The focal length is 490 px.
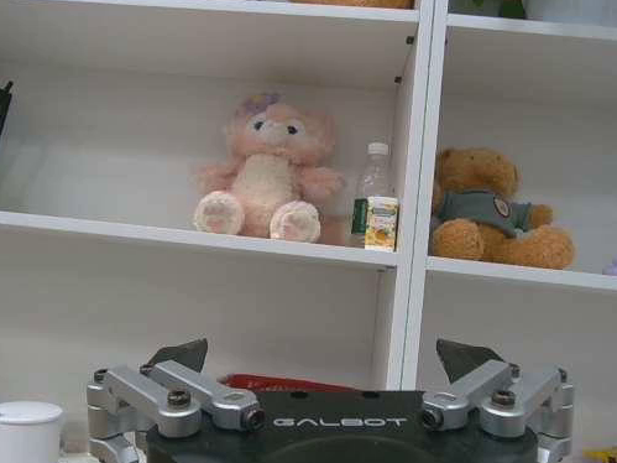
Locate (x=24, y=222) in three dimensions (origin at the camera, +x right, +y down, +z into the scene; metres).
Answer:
(-0.405, -0.013, 0.678)

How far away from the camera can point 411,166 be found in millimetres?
665

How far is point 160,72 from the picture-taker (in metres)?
0.940

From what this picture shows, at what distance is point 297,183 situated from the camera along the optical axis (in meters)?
0.799

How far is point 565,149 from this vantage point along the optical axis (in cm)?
89.1

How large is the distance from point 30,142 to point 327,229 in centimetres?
61.5

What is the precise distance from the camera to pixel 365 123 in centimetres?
91.4

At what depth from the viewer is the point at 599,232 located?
0.874 meters

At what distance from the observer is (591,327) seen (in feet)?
2.804

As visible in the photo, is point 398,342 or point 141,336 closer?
point 398,342

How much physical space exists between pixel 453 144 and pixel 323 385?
49.7 centimetres

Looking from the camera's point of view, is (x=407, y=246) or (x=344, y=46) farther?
(x=344, y=46)

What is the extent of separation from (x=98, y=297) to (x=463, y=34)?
30.23 inches

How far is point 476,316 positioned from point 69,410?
763 millimetres

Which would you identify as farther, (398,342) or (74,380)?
(74,380)

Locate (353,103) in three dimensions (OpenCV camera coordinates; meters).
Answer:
(0.084, -0.242, 0.920)

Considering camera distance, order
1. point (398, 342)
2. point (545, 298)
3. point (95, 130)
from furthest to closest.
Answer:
point (95, 130) → point (545, 298) → point (398, 342)

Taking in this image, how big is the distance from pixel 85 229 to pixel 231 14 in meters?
0.375

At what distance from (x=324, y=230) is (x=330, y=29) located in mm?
322

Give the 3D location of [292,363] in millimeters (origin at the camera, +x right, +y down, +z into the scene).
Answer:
(-29, 238, 872)

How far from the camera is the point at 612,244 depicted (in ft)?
2.856

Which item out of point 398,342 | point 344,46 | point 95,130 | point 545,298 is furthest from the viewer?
point 95,130

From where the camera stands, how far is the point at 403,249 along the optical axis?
0.652 meters
